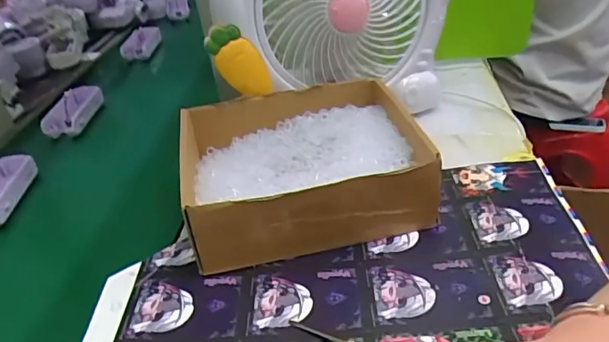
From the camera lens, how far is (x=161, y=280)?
0.409 m

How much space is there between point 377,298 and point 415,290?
0.029m

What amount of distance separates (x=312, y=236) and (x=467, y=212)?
141mm

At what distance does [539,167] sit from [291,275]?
26.4 cm

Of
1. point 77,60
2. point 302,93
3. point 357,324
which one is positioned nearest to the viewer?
point 357,324

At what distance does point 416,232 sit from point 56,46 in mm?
723

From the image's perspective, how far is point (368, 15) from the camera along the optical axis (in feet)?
1.712

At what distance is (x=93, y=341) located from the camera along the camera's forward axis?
0.368 m

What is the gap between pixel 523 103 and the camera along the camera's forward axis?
3.230ft

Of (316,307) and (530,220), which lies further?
(530,220)

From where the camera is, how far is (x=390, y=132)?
0.475 metres

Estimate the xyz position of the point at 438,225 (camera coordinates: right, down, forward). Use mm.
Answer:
(115, 47, 431)

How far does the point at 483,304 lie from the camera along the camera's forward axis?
1.186ft

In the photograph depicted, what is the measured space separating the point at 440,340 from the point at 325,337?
7.8 centimetres

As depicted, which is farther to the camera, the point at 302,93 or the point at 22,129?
the point at 22,129

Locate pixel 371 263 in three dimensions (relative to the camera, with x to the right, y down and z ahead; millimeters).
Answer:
(54, 75, 406)

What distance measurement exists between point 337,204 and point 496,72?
66.9cm

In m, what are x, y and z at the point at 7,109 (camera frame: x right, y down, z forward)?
(-0.405, -0.083, 0.684)

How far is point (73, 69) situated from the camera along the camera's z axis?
0.814 m

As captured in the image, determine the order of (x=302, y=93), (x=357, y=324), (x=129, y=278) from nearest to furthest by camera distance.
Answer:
1. (x=357, y=324)
2. (x=129, y=278)
3. (x=302, y=93)

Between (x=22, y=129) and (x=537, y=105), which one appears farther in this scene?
(x=537, y=105)

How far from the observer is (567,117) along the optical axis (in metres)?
1.012

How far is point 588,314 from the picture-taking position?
243mm
